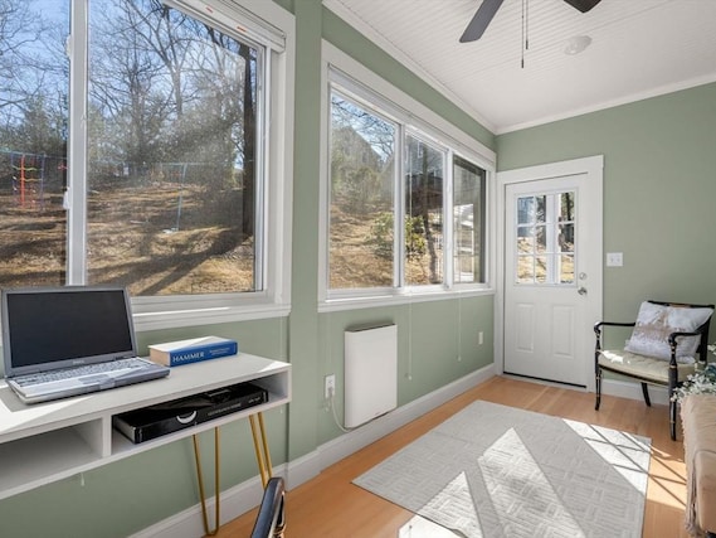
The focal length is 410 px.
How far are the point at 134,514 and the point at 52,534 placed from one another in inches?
9.7

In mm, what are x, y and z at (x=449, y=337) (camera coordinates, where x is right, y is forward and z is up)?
(778, 3411, -572)

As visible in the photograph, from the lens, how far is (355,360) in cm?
238

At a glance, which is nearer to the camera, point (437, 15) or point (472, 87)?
point (437, 15)

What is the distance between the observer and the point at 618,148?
3441mm

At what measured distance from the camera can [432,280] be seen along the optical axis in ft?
11.1

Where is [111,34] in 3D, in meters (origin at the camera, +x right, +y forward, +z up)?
(-0.91, 1.55, 0.87)

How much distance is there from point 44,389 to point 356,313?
1643 mm

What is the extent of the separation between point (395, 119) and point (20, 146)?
2.10 m

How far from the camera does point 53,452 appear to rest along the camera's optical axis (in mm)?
1023

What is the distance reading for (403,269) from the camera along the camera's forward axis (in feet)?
9.65

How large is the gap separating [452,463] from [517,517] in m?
0.52

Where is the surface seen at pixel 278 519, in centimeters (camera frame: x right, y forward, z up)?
(-11, 57, -35)

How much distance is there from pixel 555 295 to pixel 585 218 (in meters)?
0.75

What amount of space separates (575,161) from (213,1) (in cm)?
324

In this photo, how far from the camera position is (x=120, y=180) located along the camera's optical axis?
1.59 meters

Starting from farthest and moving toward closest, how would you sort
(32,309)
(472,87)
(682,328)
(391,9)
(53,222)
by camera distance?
(472,87)
(682,328)
(391,9)
(53,222)
(32,309)

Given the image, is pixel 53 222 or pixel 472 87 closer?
pixel 53 222

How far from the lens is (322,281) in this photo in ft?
7.36

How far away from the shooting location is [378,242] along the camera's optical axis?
9.18 ft

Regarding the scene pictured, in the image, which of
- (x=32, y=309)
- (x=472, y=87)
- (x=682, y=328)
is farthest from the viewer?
(x=472, y=87)

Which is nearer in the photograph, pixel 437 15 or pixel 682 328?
pixel 437 15

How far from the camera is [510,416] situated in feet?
9.71
